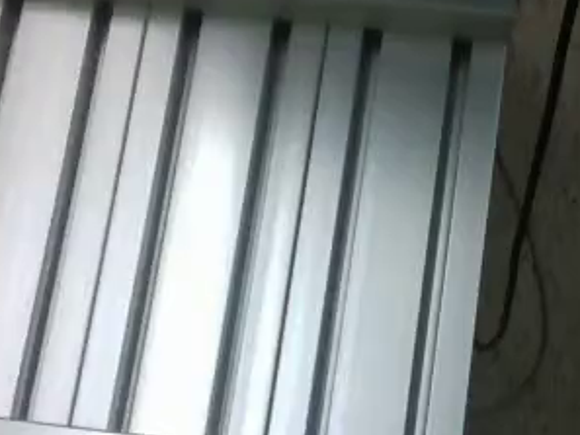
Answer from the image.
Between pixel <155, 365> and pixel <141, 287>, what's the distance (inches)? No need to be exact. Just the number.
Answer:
1
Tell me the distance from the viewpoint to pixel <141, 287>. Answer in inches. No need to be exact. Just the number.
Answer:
15
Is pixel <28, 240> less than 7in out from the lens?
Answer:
No
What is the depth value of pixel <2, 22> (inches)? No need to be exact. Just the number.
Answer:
16
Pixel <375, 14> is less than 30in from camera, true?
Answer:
Yes
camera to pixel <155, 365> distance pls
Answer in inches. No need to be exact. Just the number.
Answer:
15
